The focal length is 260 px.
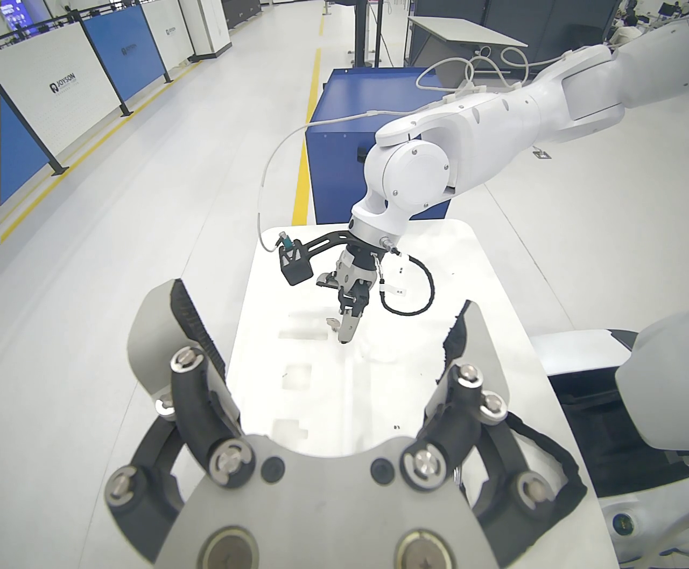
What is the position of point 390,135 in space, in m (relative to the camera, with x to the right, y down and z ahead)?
(0.069, -0.174, 0.287)

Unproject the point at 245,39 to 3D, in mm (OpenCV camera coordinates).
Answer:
(-1883, -5570, 5388)

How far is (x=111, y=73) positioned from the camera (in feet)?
9.684

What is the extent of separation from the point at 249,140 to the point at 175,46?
371.4 centimetres

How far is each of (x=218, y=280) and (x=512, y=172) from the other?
228.9cm

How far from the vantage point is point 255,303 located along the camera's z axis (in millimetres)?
583

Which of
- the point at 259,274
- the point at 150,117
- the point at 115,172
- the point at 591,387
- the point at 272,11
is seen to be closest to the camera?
the point at 259,274

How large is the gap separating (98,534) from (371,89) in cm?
182.3

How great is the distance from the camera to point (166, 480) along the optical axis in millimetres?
69

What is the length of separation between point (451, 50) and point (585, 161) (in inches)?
57.75

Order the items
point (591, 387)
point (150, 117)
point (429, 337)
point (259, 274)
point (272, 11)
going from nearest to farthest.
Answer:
point (429, 337)
point (259, 274)
point (591, 387)
point (150, 117)
point (272, 11)

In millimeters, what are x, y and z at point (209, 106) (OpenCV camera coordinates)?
(-1510, -2288, 3110)

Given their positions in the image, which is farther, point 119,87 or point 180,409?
point 119,87

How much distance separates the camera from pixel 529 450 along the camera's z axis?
0.384 meters

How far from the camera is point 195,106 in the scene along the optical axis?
3166 mm

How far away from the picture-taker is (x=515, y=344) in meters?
0.496

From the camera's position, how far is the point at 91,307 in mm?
1374

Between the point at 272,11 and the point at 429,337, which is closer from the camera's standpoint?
the point at 429,337

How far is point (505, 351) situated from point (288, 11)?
904.7 cm

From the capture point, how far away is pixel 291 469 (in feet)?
0.187

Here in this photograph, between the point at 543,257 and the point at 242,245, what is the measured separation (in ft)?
5.872

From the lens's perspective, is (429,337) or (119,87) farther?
(119,87)

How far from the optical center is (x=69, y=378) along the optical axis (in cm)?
113.0
